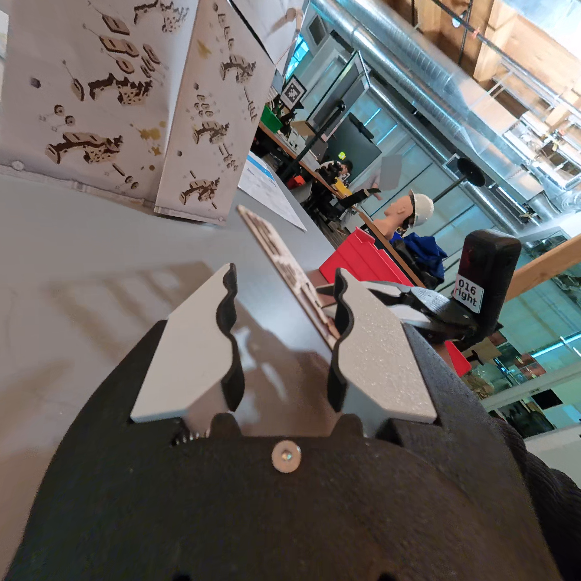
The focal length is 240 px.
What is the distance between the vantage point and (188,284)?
0.637 feet

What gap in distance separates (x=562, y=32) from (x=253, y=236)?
3131 millimetres

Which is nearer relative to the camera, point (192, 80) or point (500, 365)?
point (192, 80)

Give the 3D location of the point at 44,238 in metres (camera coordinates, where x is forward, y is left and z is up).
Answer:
(0.136, 0.137, 0.029)

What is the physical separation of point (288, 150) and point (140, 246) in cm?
251.8

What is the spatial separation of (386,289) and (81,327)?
0.864ft

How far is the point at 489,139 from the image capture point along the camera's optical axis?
12.769 ft

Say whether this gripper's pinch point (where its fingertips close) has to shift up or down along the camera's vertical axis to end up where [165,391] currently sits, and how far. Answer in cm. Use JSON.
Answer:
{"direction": "down", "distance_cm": 4.2}

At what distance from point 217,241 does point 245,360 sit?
0.140 m

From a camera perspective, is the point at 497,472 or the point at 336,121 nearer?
the point at 497,472

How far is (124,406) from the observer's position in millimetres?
63

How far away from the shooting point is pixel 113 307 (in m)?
0.140

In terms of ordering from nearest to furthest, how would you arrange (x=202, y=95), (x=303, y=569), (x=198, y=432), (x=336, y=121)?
1. (x=303, y=569)
2. (x=198, y=432)
3. (x=202, y=95)
4. (x=336, y=121)

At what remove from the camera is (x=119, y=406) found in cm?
6.3

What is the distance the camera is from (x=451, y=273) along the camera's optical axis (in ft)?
16.039

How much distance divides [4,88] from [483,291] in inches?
14.48

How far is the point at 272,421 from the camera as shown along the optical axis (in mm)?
171

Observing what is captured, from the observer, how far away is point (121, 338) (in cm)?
13.3

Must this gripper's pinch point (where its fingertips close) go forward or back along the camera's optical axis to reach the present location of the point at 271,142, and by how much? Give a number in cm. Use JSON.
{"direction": "forward", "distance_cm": 215.4}

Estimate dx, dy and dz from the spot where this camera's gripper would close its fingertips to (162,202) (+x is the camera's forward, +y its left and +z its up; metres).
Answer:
(0.063, 0.113, 0.063)

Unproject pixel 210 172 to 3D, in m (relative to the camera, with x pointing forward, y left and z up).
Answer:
(0.238, 0.079, 0.116)

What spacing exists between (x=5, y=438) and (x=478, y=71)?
18.267 feet

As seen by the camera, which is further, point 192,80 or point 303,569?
point 192,80

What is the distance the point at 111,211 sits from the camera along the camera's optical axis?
0.184 m

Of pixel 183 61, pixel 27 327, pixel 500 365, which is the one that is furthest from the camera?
pixel 500 365

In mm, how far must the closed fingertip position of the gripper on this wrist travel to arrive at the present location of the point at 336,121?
1421

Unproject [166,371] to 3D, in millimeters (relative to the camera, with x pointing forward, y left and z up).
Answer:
(72, 37, -24)
